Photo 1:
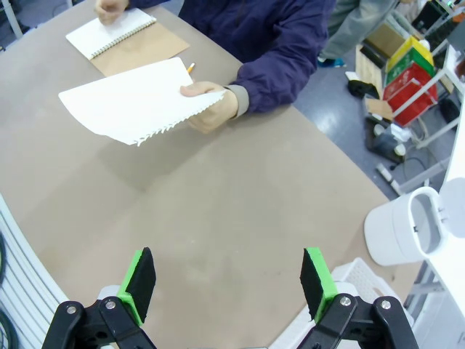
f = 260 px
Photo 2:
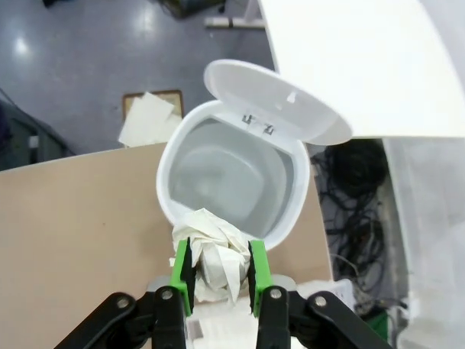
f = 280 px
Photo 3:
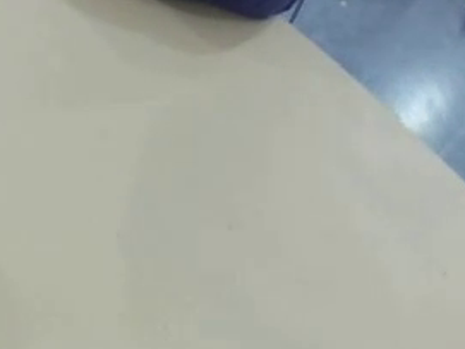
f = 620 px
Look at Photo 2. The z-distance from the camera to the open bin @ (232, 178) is 11.5in.
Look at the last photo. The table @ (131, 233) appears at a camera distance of 18.4in.
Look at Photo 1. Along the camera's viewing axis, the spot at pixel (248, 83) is 18.5in out.
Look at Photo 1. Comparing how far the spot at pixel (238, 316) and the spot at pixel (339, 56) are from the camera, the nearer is the spot at pixel (238, 316).
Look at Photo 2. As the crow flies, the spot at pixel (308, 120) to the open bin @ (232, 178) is 4.8in.
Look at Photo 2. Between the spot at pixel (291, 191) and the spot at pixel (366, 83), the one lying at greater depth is the spot at pixel (366, 83).
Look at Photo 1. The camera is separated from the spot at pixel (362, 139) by 69.0in.
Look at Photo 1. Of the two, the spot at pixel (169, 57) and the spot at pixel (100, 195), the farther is the spot at pixel (169, 57).
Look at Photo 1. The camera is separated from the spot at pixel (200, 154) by 19.1in.
